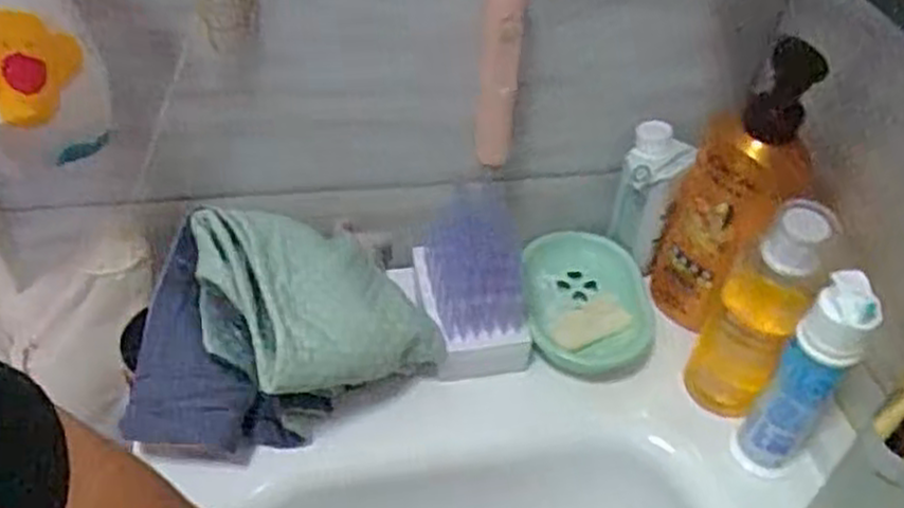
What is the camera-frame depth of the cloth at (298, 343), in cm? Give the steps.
Edge pixels: (139, 343), (444, 343)
Actual size across the line of sight ≈ 21.3 cm
Size in the image = 444 - 139 = 305 px
Focal length ≈ 800 px
Depth = focal length × actual size / size in the image = 800 × 21.3 / 305 = 55.9 cm
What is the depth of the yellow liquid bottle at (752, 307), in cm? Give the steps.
Edge pixels: (821, 204), (703, 408)
Actual size across the line of sight ≈ 16.2 cm
Size in the image = √((821 - 703)² + (408 - 204)²) = 236 px
Depth = focal length × actual size / size in the image = 800 × 16.2 / 236 = 54.9 cm
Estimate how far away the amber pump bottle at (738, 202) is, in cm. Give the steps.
Edge pixels: (828, 65), (650, 290)
Actual size across the line of sight ≈ 21.1 cm
Size in the image = √((828 - 650)² + (290 - 65)²) = 287 px
Depth = focal length × actual size / size in the image = 800 × 21.1 / 287 = 58.8 cm
